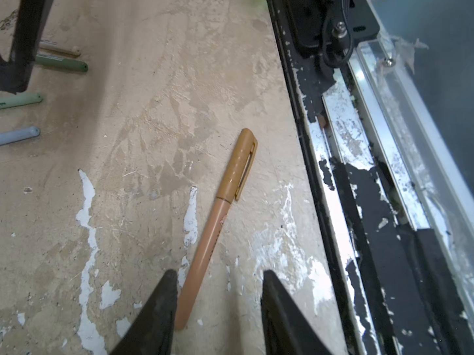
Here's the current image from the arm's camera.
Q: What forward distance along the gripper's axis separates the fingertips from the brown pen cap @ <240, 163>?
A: 3.5 inches
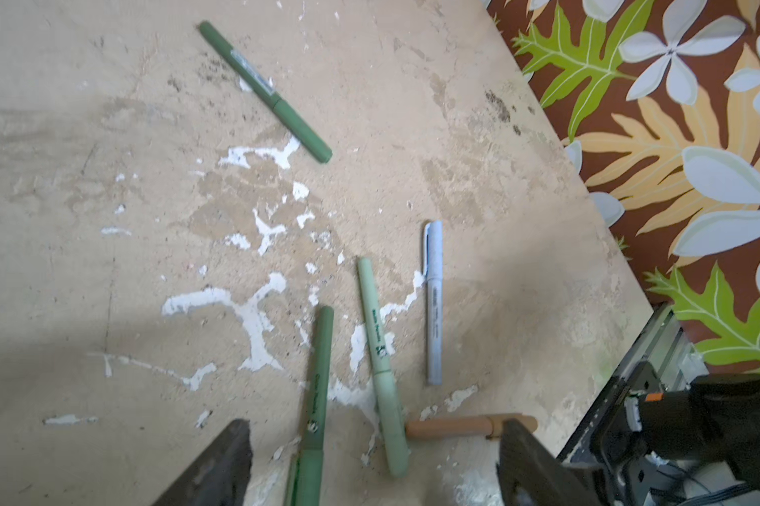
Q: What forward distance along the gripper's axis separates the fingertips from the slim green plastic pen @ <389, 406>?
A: 3.8 inches
